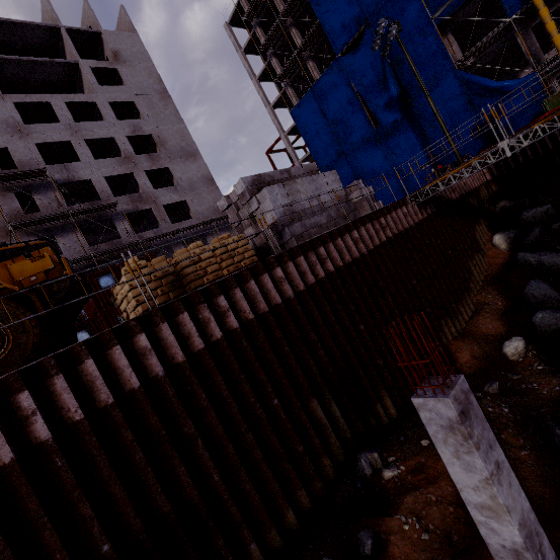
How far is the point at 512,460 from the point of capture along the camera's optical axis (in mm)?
7037

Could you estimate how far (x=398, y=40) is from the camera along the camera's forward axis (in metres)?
22.1

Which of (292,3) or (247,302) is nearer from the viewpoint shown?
(247,302)

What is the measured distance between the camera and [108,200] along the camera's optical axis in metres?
30.9

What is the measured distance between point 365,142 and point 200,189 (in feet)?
61.0

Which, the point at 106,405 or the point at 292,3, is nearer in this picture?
the point at 106,405

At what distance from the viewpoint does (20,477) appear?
5086 mm

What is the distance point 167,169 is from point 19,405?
117 feet

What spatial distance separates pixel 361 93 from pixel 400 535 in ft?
112

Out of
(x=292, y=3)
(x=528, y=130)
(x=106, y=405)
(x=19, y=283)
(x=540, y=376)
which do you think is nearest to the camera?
(x=106, y=405)

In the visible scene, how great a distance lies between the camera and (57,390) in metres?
5.68

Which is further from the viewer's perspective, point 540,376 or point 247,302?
point 540,376

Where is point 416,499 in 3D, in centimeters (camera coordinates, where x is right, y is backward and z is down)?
(279, -654, 447)

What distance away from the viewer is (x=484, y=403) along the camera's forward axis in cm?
833

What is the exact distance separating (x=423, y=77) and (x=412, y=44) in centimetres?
281

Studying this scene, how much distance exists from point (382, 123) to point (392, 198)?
723cm

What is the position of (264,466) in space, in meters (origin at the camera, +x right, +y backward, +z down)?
(-0.33, -7.27, 4.17)

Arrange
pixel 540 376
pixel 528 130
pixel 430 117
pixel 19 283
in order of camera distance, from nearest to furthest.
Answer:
pixel 19 283 < pixel 540 376 < pixel 528 130 < pixel 430 117

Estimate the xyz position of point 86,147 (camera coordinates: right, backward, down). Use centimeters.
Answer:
(-1831, -3122, -1262)

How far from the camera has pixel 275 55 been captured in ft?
128

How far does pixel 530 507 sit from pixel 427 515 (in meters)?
2.10

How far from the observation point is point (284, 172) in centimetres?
1236

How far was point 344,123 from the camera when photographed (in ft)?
110
